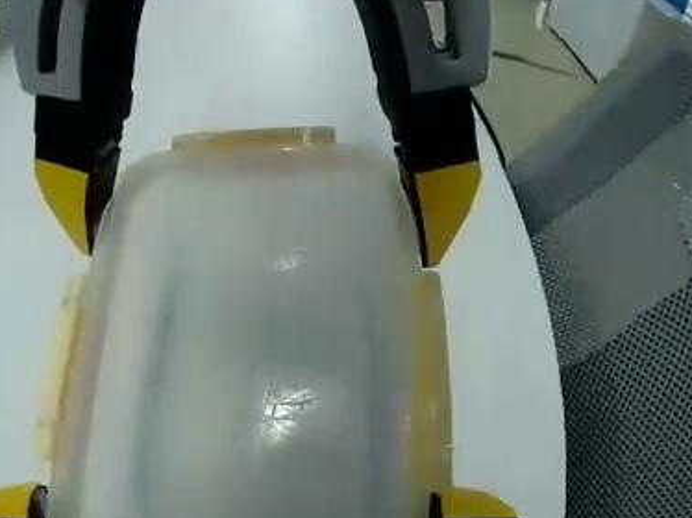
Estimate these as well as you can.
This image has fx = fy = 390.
**Give me the range from the camera to the spot at pixel 263,222.**
6.2 inches from the camera.

**Say which is more distant from the camera: the spot at pixel 210,50 or the spot at pixel 345,137.**
the spot at pixel 210,50

**In this image, is the spot at pixel 123,154 over 5 inches away from the camera?**
Yep.

